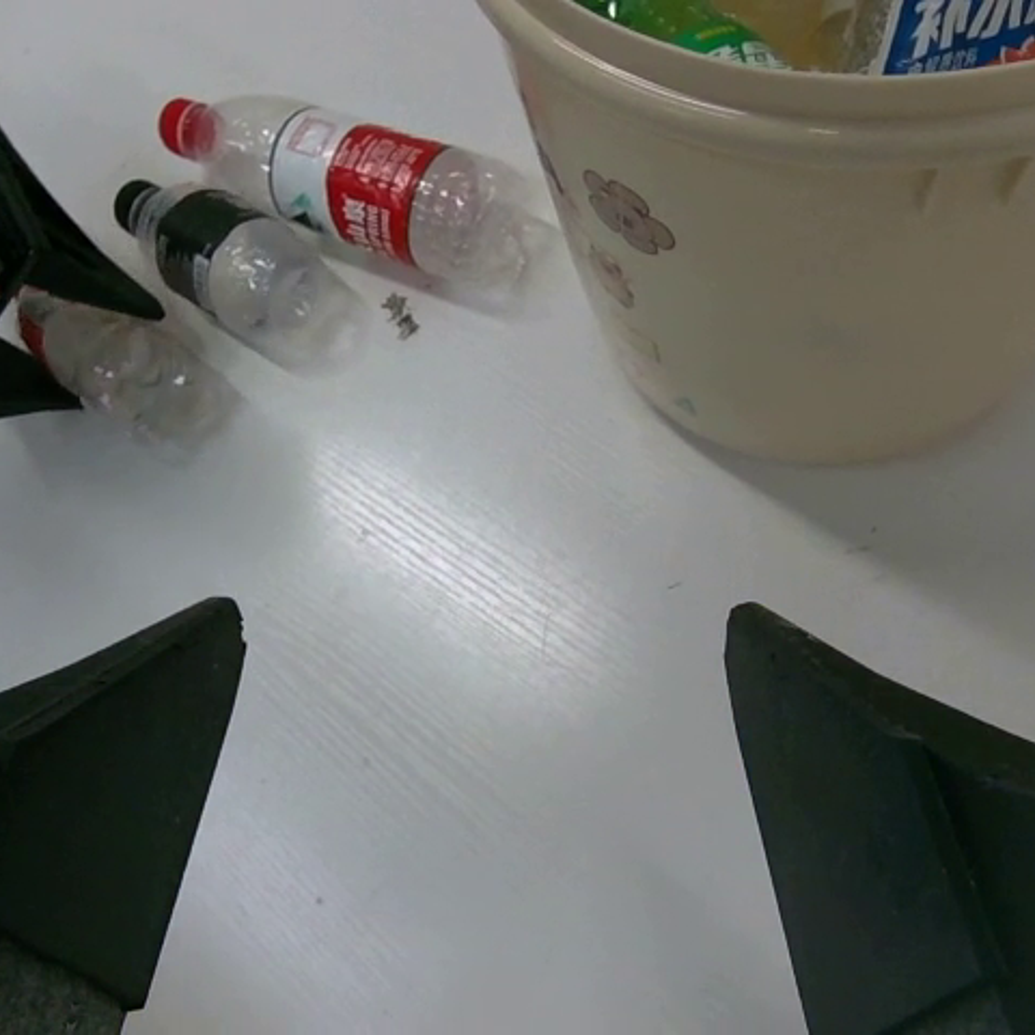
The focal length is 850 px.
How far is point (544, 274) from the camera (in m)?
0.445
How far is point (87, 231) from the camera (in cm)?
52.9
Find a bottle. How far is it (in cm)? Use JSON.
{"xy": [231, 259], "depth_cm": 42.3}
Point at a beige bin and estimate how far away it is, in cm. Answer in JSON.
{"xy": [831, 264], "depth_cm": 21.2}
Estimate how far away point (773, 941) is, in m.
0.329
